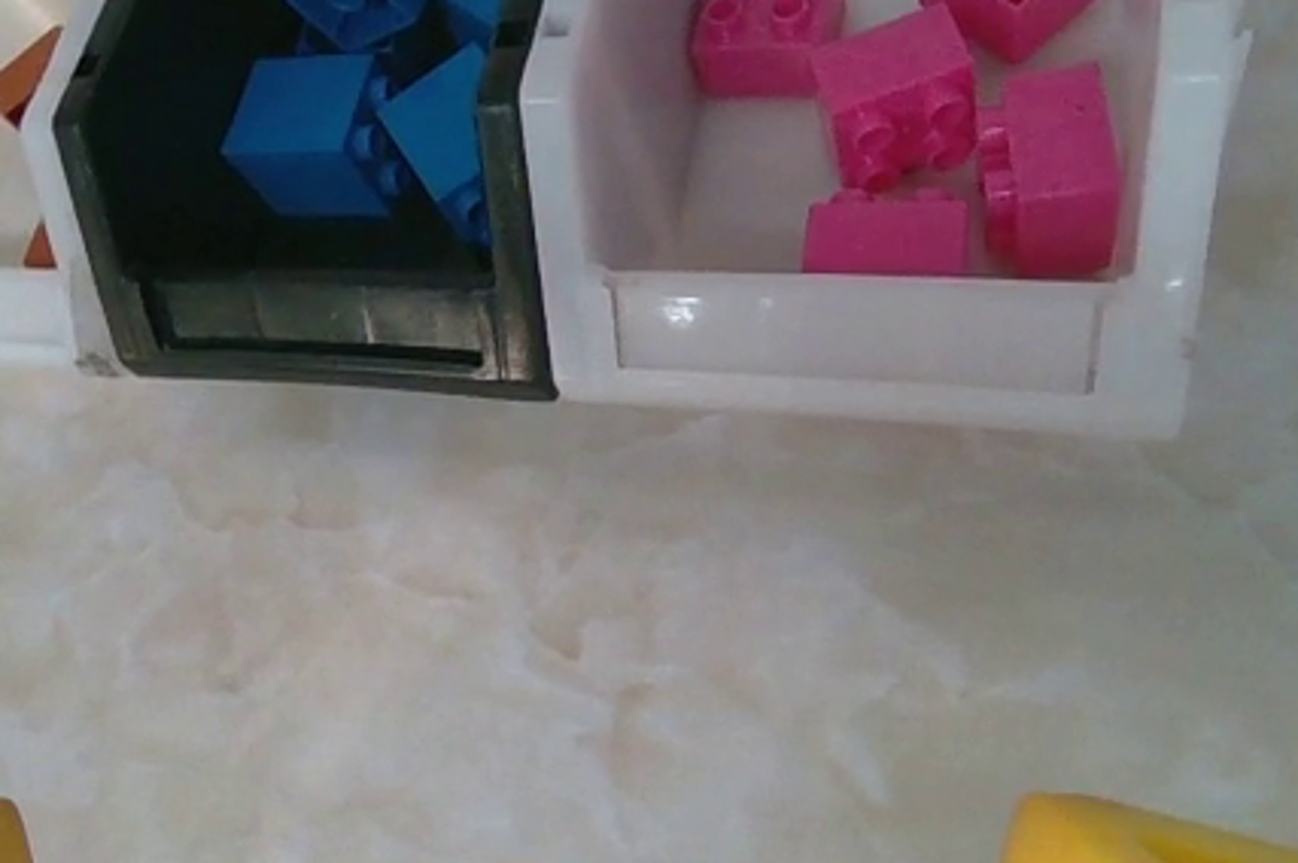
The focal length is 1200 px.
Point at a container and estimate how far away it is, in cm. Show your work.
Pixel: (876, 317)
Opposite edges: (533, 50), (1244, 50)
Size in pixels = 1244 - 533 = 711 px
Physical size ≈ 12.3 cm
Distance = focal length * physical size / size in pixels = 1200 * 12.3 / 711 = 20.8 cm
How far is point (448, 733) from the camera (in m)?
0.266
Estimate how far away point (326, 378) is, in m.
0.288
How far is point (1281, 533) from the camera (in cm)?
22.4
